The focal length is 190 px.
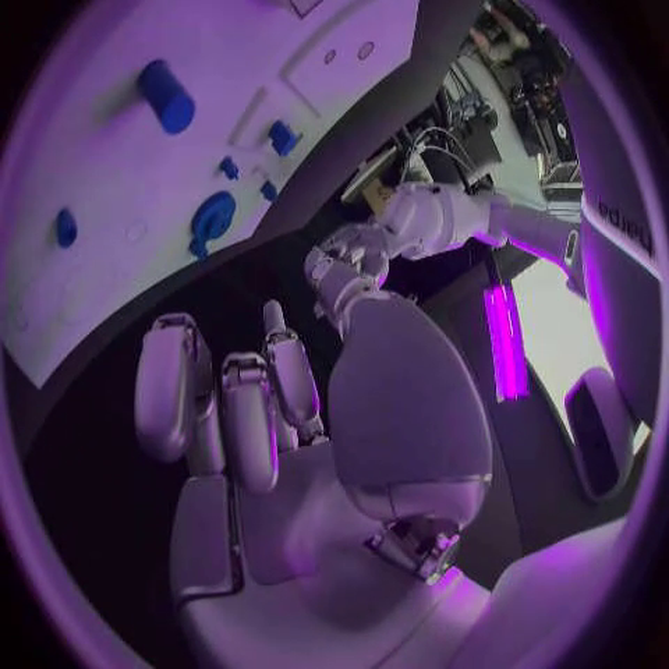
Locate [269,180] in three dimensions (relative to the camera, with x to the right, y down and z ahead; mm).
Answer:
(-90, -186, 240)

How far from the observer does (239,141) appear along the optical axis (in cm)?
12.4

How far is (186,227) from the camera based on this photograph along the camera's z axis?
6.46 inches

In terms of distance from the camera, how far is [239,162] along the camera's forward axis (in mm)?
156

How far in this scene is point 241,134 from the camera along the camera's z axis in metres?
0.120

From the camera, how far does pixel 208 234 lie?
18.9 centimetres

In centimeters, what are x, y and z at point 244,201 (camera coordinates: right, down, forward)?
(-12.4, -15.6, 23.3)

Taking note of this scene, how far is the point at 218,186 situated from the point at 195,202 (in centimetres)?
2.9

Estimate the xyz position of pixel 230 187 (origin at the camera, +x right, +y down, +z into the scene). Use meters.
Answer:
(-0.117, -0.140, 0.180)

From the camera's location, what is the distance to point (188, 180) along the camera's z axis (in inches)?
4.65

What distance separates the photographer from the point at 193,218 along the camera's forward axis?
0.536 feet

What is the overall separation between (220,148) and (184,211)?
0.064 meters

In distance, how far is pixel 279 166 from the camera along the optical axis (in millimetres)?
226

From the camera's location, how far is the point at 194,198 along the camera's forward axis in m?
0.143
